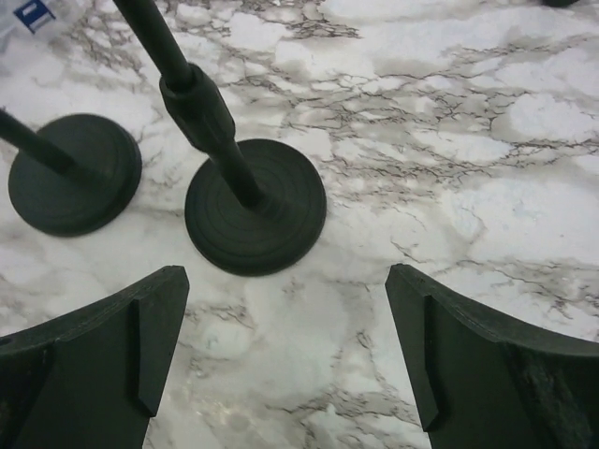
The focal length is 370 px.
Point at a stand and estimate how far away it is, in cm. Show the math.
Position in the image: (76, 170)
Endpoints: (10, 172), (139, 178)
Size in pixels = sqrt((139 - 10)^2 + (178 - 172)^2) = 129 px
True size ≈ 10.8 cm
Distance from the camera = focal length * true size / size in pixels = 370 * 10.8 / 129 = 31.0 cm
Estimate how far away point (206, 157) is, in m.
0.31
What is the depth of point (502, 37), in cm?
32.0
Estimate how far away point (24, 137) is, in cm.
25.4
